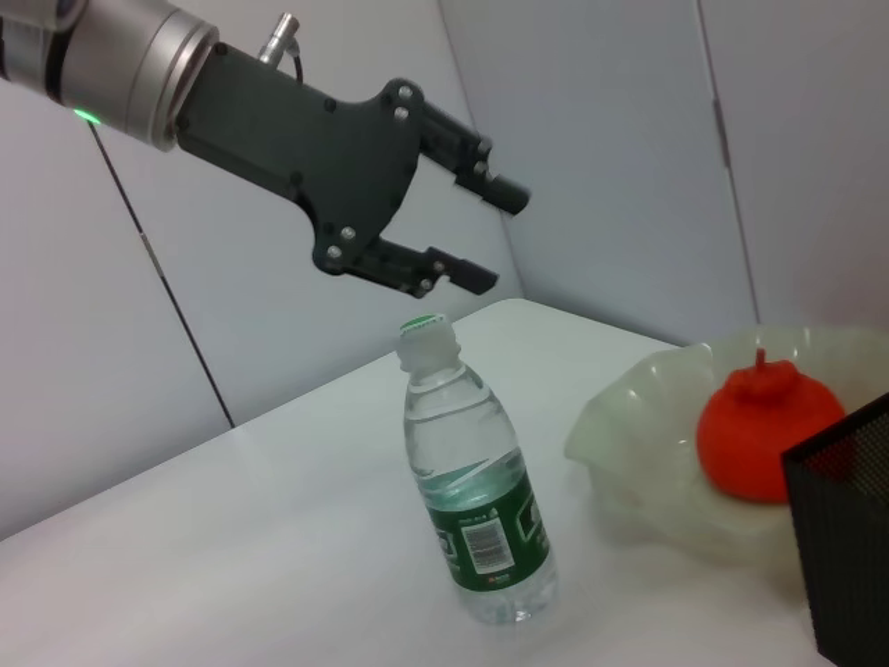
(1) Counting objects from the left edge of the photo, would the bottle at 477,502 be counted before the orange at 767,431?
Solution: Yes.
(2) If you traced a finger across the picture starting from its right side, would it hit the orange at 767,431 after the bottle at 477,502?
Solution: No.
